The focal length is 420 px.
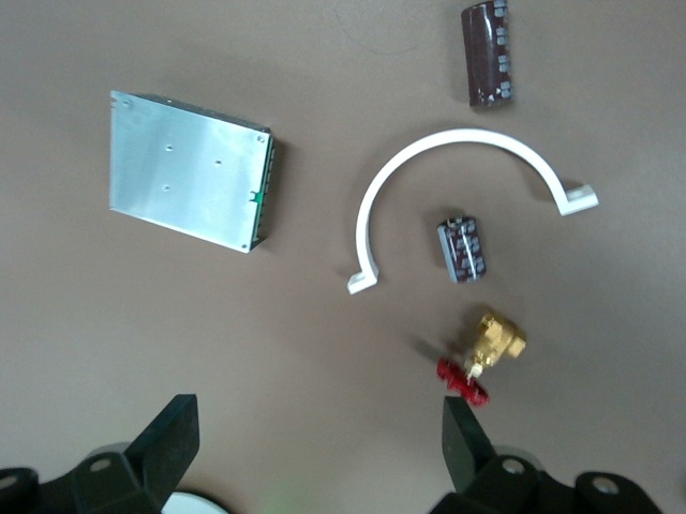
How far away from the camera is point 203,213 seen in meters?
0.338

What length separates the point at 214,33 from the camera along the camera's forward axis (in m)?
0.321

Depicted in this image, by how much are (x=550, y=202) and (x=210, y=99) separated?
0.931ft

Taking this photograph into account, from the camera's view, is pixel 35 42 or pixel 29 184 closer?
pixel 35 42

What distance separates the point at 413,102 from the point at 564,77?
10.5cm

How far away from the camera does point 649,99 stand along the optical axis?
11.14 inches

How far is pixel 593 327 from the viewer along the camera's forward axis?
34.7 cm

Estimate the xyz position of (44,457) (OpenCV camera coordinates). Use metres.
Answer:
(-0.403, 0.262, 0.550)

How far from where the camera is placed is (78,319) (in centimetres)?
45.2

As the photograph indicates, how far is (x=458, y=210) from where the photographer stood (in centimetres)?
33.4

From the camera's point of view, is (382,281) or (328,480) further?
(328,480)

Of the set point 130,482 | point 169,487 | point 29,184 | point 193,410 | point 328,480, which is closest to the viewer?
point 130,482

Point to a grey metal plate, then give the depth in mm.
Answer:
[190,183], 331 mm

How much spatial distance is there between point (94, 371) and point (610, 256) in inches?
21.09

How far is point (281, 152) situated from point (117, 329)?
273 mm

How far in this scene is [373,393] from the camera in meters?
0.413

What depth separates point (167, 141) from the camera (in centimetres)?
32.2

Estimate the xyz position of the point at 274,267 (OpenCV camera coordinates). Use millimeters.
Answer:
(-66, 5, 383)
